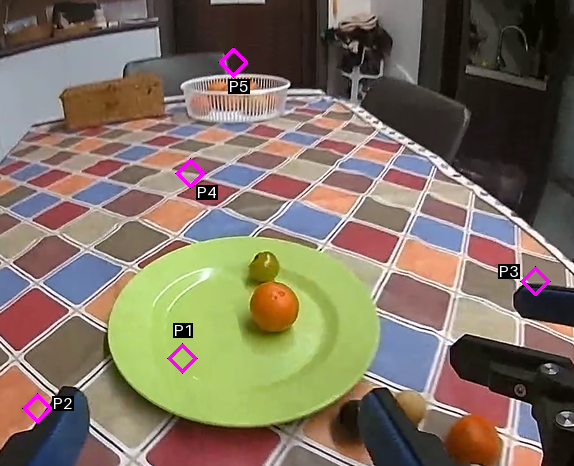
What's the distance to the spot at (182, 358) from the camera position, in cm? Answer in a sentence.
The estimated depth of the spot at (182, 358) from the camera is 29.1cm.

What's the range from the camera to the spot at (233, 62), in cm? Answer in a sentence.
The camera sees the spot at (233, 62) at a depth of 234.0cm.

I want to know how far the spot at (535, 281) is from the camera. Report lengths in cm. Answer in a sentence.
The camera is separated from the spot at (535, 281) by 42.0cm.

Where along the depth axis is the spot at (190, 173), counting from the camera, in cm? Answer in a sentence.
The spot at (190, 173) has a depth from the camera of 61.7cm.

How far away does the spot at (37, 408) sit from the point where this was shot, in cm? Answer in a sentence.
The camera sees the spot at (37, 408) at a depth of 23.8cm.

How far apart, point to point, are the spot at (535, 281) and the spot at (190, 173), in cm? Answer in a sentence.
The Euclidean distance from the spot at (535, 281) to the spot at (190, 173) measures 51.3cm.

